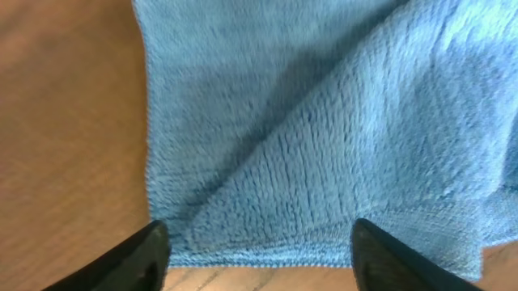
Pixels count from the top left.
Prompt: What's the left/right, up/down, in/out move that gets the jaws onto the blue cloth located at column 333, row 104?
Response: 3.4 centimetres to the right; 3.9 centimetres up; 4.1 centimetres forward

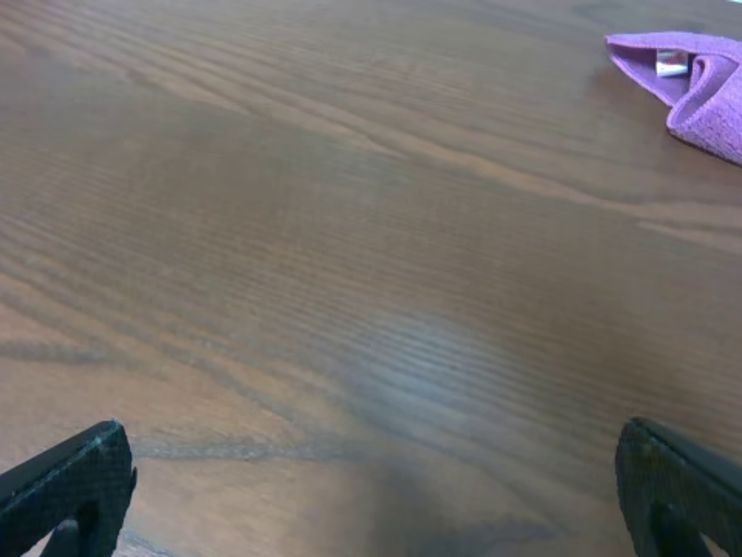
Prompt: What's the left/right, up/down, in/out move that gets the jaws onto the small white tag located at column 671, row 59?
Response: 21.9 centimetres to the right; 6.4 centimetres up; 32.3 centimetres forward

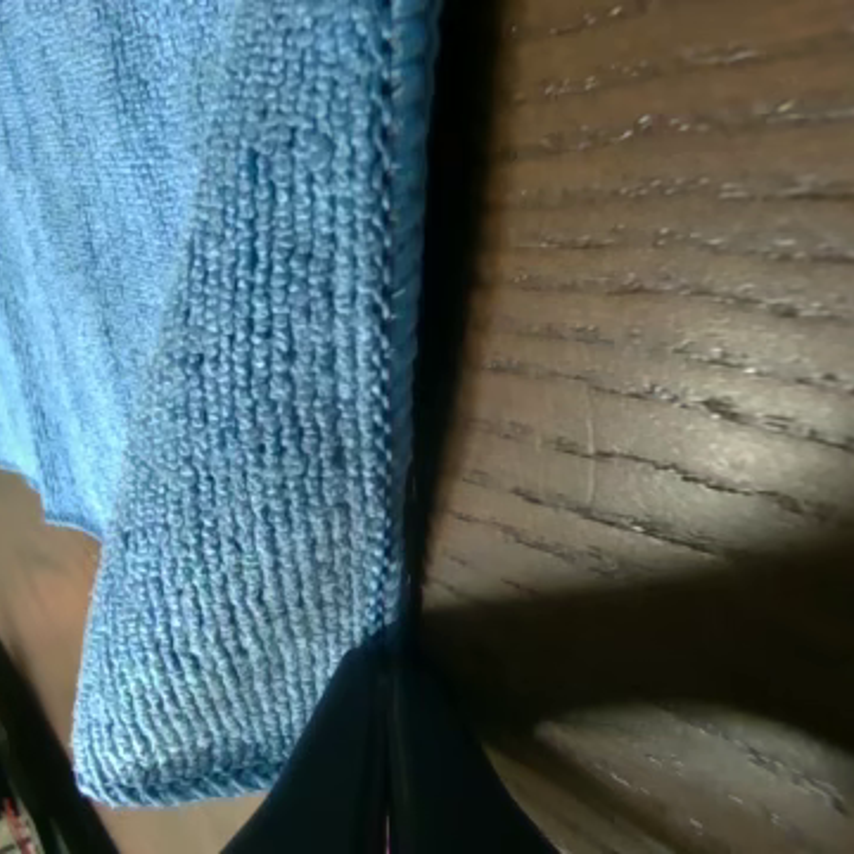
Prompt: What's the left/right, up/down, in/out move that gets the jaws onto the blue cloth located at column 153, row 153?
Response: 3.1 centimetres to the left; 6.1 centimetres up; 3.7 centimetres forward

